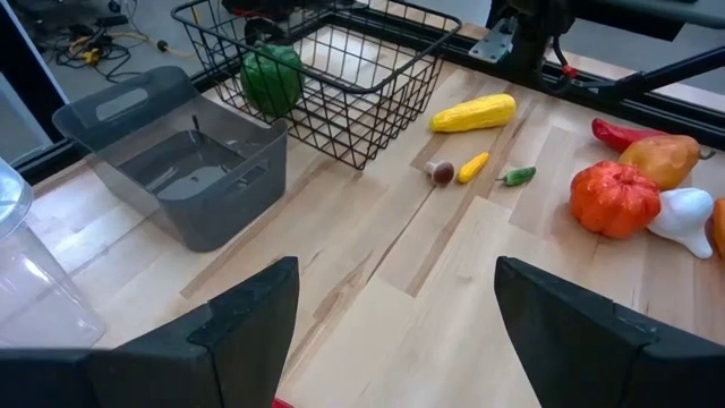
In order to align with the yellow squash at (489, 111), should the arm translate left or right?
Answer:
right
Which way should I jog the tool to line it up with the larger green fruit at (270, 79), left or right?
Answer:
left
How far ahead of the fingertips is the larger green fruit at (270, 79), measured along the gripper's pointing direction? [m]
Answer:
0.369 metres
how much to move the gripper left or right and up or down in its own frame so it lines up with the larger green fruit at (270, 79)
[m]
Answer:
left 0.127 metres; up 0.049 metres
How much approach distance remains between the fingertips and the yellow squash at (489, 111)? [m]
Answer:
0.401 metres
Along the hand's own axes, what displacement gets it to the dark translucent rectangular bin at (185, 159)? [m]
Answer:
left 0.224 metres; down 0.038 metres; forward 0.326 metres
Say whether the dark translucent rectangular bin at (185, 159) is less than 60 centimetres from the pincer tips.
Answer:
yes
